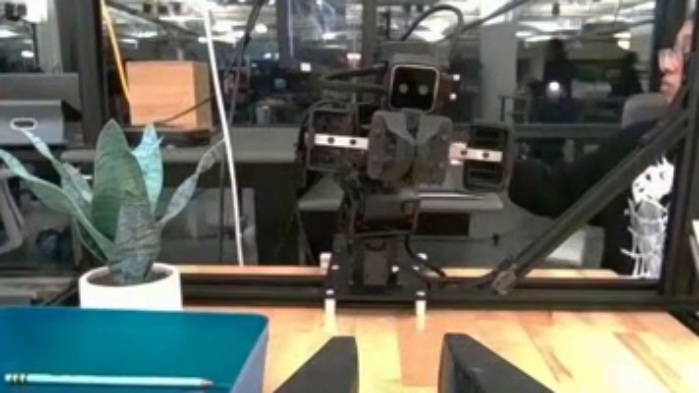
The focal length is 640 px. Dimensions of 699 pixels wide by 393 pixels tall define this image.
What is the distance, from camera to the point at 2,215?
294.1 cm

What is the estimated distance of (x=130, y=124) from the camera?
52.44 inches

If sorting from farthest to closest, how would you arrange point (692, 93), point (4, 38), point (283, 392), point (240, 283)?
point (4, 38) > point (240, 283) > point (692, 93) > point (283, 392)

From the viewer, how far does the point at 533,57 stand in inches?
124.54

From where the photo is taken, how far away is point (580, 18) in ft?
10.32

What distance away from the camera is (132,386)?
1.791ft

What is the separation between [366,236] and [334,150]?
191 mm

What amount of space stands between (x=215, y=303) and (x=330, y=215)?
37.4 cm

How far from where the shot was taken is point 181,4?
8.664 ft

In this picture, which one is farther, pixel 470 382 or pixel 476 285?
pixel 476 285

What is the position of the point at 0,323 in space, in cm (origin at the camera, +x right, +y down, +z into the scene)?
(-30.7, 11.2, 54.6)

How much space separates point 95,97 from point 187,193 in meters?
0.65

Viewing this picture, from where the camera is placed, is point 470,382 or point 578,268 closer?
point 470,382

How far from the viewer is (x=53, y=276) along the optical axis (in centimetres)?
302.7

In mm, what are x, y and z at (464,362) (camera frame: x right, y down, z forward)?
(17, 24, 90)

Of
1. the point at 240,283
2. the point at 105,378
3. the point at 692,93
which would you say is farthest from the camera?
the point at 240,283

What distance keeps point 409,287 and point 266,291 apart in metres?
0.18

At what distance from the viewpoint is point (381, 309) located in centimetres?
75.6

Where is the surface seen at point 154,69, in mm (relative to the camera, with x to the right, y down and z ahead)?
(-410, -262, 1351)

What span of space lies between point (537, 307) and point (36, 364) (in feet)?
1.79

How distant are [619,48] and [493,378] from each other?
342.5 cm

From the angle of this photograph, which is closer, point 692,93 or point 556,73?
point 692,93

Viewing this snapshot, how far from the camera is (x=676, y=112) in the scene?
0.72 meters
